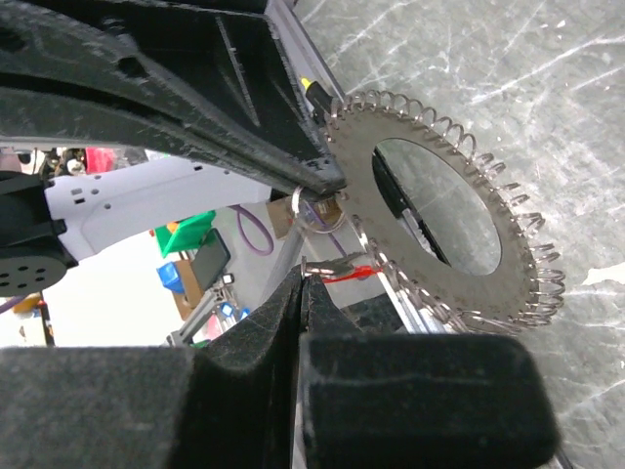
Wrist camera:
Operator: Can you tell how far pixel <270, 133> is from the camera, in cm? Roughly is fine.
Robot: Estimated at 15 cm.
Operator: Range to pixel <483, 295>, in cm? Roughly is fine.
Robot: Approximately 18 cm.
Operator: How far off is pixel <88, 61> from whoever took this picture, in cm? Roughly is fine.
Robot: Depth: 12 cm.
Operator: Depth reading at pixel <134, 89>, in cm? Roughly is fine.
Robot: It's about 13 cm away.
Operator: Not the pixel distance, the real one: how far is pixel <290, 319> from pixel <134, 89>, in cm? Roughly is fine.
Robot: Somewhere around 9 cm.
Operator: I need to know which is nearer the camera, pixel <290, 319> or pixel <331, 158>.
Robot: The nearer one is pixel <290, 319>.
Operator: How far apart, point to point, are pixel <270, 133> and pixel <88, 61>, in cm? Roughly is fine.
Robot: About 6 cm.
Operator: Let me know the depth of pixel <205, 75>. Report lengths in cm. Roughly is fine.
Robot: I'd estimate 15 cm.
